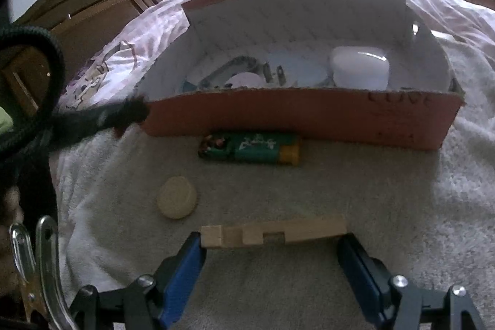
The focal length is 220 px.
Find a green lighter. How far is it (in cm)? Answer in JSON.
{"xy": [251, 149], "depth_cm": 15.3}
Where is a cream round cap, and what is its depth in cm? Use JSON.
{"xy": [176, 202], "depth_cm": 14.6}
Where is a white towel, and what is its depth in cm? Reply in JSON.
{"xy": [442, 238], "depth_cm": 9.9}
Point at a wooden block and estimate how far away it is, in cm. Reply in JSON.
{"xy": [273, 232], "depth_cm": 11.1}
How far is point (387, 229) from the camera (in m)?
0.11
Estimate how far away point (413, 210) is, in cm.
11.3
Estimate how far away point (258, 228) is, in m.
0.11
